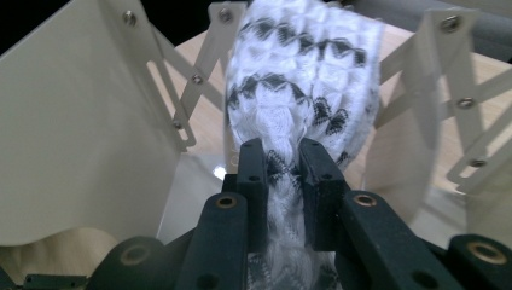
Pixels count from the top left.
Find the depth of pixel 163,188. Use meters.
=> 0.245
Tell me the distance from the camera to the rack at 85,127. Use meters.
=> 0.151
Distance of pixel 201,171 from the lens (meters)?
=> 0.269
Distance to pixel 444,128 exceeds distance to pixel 378,160 by how much (meters)?
=> 0.067
camera to pixel 66,128 distance pls
Use meters.
=> 0.137
Compare the depth of pixel 294,175 and pixel 79,129. Which is farther?
=> pixel 79,129
What's the distance between pixel 378,160 and the rack at 85,127 (meters)?
=> 0.205
Now find how far pixel 79,129 is from pixel 444,128. Use meters.
=> 0.325
